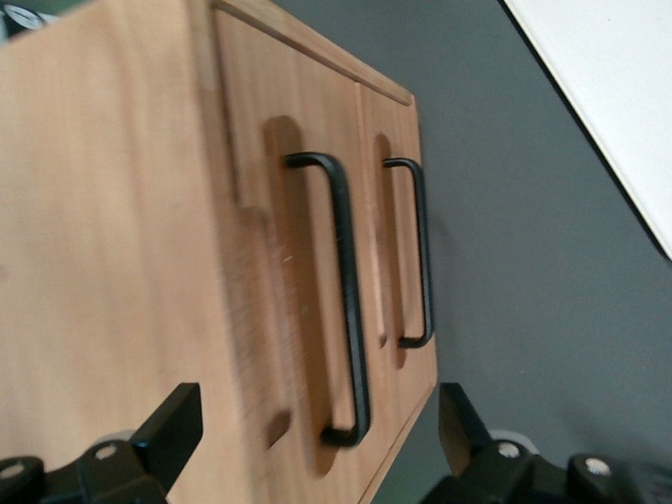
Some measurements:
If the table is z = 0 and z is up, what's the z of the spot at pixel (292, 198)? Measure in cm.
about 27.5 cm
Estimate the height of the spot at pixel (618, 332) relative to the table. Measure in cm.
about 0.0 cm
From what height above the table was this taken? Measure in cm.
about 46.0 cm
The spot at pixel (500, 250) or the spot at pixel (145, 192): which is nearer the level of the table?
the spot at pixel (500, 250)
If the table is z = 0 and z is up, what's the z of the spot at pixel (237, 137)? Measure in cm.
about 31.2 cm
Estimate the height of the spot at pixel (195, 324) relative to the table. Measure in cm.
about 33.6 cm
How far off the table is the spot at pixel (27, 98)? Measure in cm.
about 33.1 cm
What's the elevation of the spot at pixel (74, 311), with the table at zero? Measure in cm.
about 33.7 cm
